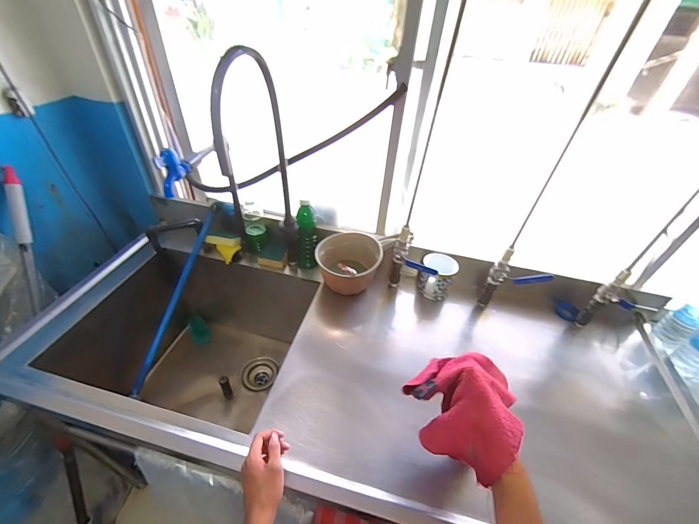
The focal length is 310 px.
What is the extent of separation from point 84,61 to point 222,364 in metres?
0.99

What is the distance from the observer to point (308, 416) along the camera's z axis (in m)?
0.63

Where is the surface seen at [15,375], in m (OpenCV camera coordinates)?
(-0.689, 0.234, 0.644)

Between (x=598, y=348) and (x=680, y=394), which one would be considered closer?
(x=680, y=394)

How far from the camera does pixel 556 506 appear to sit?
65.5 centimetres

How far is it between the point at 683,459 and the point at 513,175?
0.63 meters

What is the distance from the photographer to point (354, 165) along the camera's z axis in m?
0.85

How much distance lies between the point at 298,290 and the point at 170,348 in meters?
0.47

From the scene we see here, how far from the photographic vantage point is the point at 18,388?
63.5 cm

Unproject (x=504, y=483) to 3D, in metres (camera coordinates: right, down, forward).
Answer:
(0.196, 0.280, 0.393)

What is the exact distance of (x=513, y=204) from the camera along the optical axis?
2.288ft

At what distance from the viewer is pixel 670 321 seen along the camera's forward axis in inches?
31.23

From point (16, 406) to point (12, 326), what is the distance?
0.20 metres

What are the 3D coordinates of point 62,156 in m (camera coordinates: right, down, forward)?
(-0.766, -0.281, 0.833)

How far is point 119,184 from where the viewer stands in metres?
1.07

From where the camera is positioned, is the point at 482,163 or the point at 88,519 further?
the point at 88,519

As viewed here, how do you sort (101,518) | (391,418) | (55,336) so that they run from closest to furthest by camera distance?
(391,418) → (55,336) → (101,518)

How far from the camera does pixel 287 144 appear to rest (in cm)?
200.8

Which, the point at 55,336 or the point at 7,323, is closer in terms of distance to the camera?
the point at 55,336

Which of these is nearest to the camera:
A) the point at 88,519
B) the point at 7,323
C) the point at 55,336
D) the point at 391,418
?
the point at 391,418

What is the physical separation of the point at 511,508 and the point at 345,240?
65.2 cm

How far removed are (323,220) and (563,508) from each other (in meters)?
0.87

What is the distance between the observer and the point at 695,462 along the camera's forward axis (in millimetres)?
592
